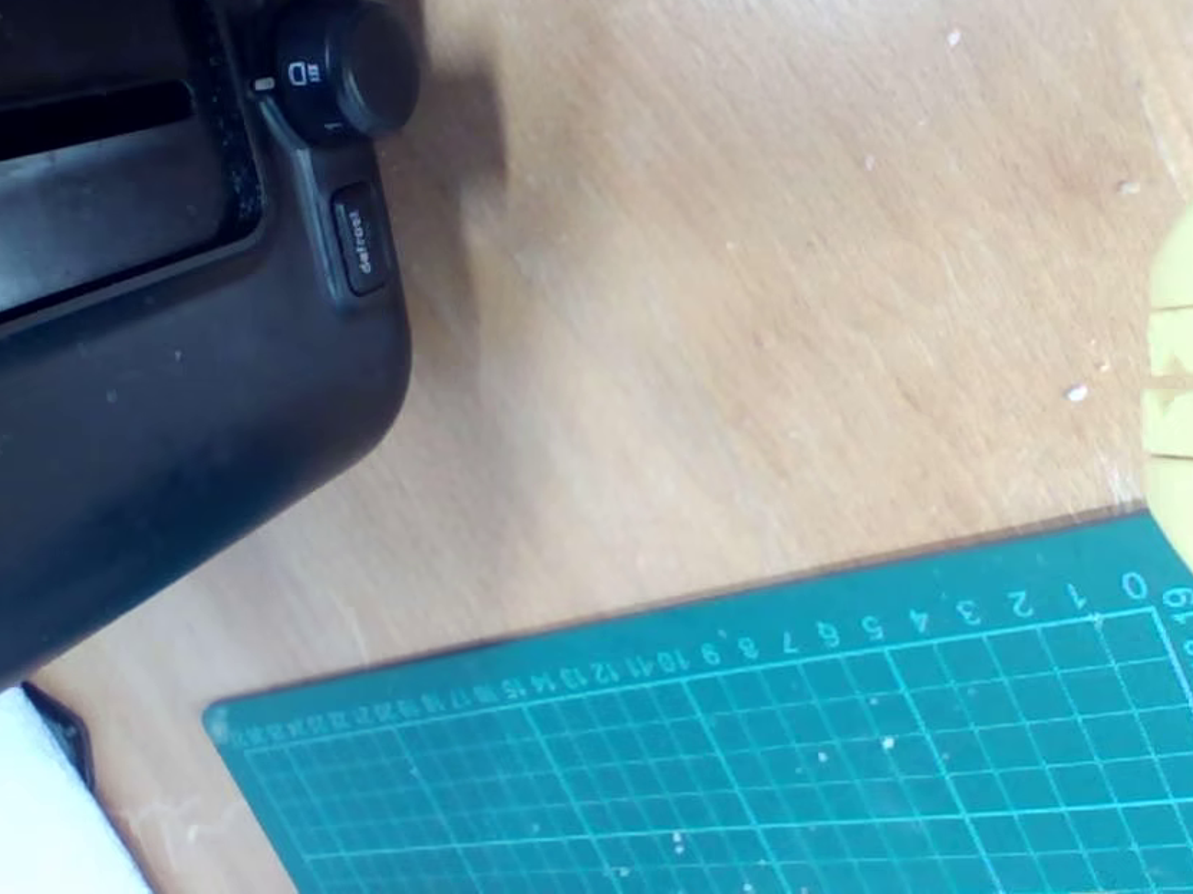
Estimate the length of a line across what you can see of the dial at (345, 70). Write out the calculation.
Physical span ≈ 3.8 cm
Endpoints: (274, 77), (417, 64)
Apparent span = sqrt((417 - 274)^2 + (77 - 64)^2) = 144 px
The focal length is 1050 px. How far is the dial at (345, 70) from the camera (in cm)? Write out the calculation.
Depth = focal length * physical span / apparent span = 1050 * 3.8 / 144 = 27.7 cm
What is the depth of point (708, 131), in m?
0.283
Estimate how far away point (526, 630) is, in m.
0.384
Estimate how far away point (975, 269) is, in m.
0.263
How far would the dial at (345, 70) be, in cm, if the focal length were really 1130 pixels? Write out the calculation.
Depth = focal length * physical span / apparent span = 1130 * 3.8 / 144 = 29.8 cm
